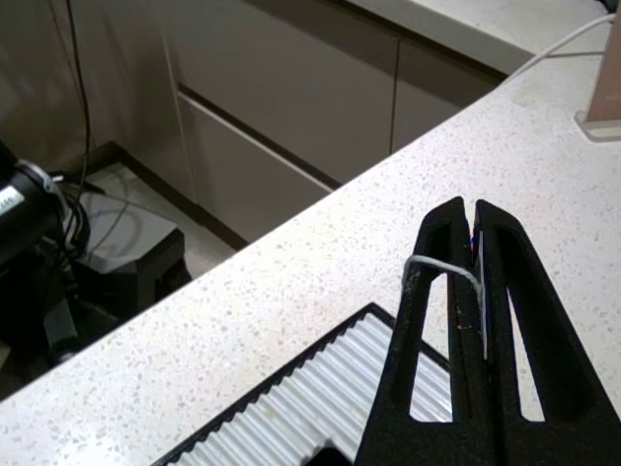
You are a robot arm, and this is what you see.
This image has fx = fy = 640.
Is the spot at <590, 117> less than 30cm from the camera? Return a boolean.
false
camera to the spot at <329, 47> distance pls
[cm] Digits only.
99
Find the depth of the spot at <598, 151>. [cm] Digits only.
56
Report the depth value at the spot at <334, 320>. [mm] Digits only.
425
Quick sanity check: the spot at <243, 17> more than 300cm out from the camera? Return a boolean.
false
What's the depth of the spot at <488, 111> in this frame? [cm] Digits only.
61
